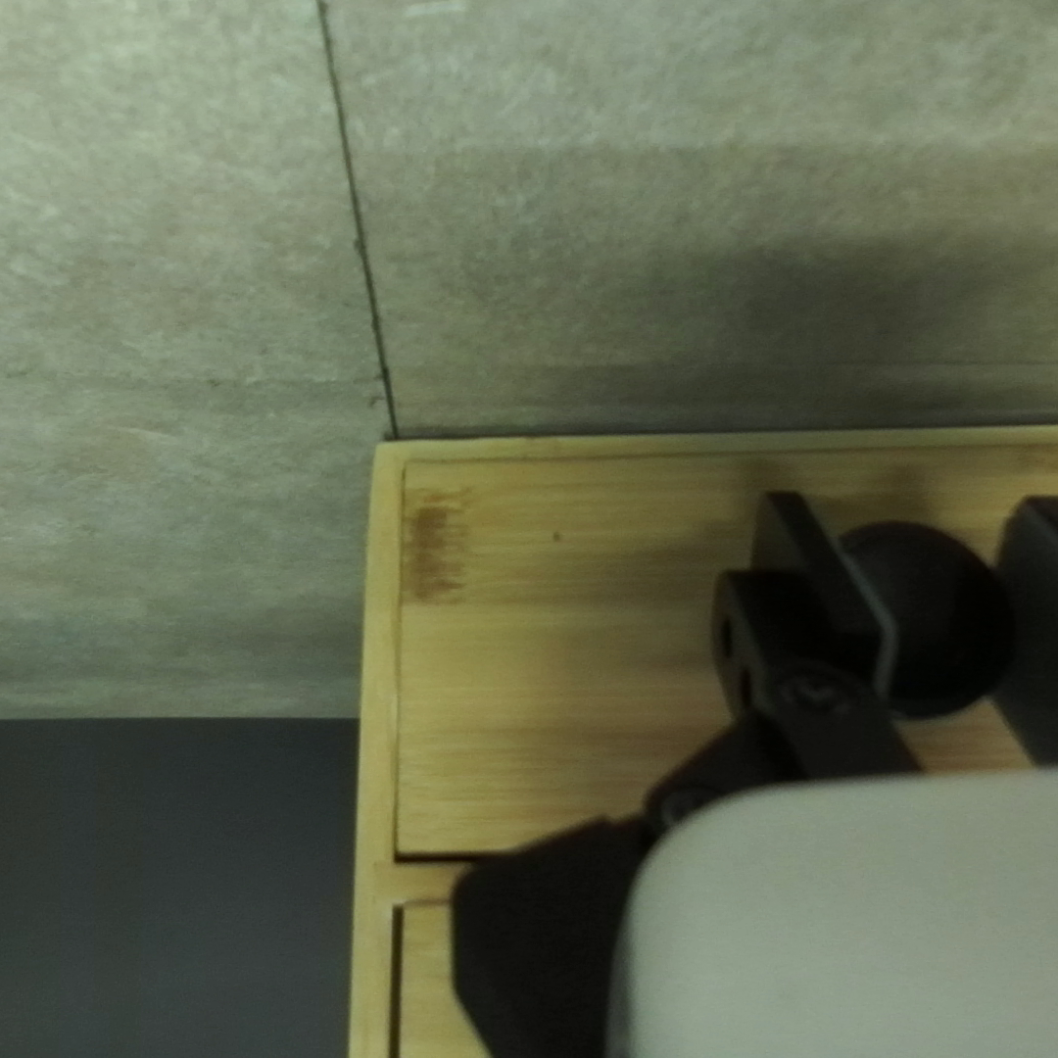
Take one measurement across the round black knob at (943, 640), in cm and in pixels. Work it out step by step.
Actual size ≈ 2.8 cm
Edge pixels: (910, 523), (962, 708)
Size in the image = √((962 - 910)² + (708 - 523)²) = 192 px
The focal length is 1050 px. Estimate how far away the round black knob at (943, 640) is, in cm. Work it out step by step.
Depth = focal length × actual size / size in the image = 1050 × 2.8 / 192 = 15.3 cm
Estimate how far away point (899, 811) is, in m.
0.079
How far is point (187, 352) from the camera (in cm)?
17.3
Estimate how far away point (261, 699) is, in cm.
43.3
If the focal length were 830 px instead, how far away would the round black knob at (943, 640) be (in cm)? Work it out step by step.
Depth = focal length × actual size / size in the image = 830 × 2.8 / 192 = 12.1 cm
